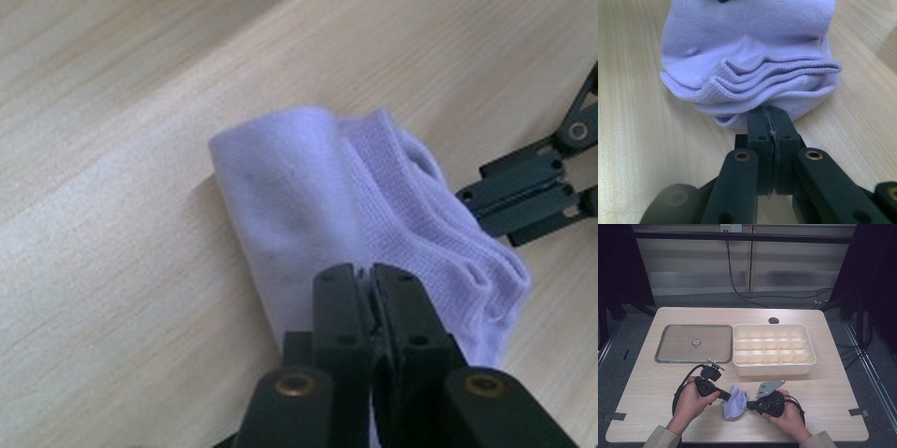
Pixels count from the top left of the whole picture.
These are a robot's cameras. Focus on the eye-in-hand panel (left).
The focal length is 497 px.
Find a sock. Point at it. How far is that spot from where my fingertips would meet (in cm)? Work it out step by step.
Where the fingertips would meet: pixel (357, 307), depth: about 11.4 cm
Sock: pixel (323, 195), depth: about 11.0 cm
Ahead = object depth - fingertip depth = 11.0 - 11.4 = -0.4 cm
Right of the fingertips: about -0.8 cm
Down from the fingertips: about -2.5 cm
Straight-line distance = sqrt(ahead^2 + right^2 + down^2) = sqrt((-0.4)^2 + (-0.8)^2 + (-2.5)^2) = 2.7 cm
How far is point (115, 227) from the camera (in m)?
0.14
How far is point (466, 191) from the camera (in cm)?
15.3
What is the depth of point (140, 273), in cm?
13.6
